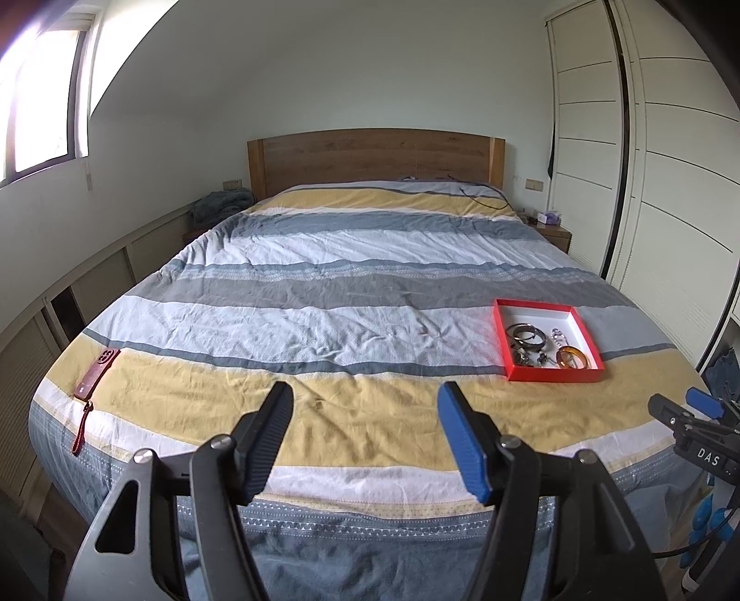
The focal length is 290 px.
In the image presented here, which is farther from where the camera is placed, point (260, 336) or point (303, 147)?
point (303, 147)

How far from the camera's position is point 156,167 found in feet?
4.12

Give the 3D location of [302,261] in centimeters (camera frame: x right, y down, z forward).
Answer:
(-19.6, -15.5, 85.4)

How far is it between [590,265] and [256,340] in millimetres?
1972

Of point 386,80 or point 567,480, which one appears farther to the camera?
point 386,80

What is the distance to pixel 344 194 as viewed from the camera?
1520 mm

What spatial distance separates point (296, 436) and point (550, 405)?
0.38 meters

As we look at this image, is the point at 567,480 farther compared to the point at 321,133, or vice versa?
the point at 321,133

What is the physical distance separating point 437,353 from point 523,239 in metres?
0.93

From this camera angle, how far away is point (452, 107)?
5.060 feet

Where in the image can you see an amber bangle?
[572,357]

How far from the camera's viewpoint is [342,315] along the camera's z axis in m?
0.60

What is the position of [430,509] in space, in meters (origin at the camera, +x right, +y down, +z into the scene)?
(0.072, 0.221, 0.256)

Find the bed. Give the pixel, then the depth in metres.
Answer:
(324, 287), 0.708 metres

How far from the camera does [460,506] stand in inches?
10.08

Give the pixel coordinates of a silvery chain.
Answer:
[558,338]

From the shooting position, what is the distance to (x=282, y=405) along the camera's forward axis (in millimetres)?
99

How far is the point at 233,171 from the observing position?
1.80 metres

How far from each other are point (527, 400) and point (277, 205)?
4.997 feet

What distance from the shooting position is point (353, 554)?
0.679ft
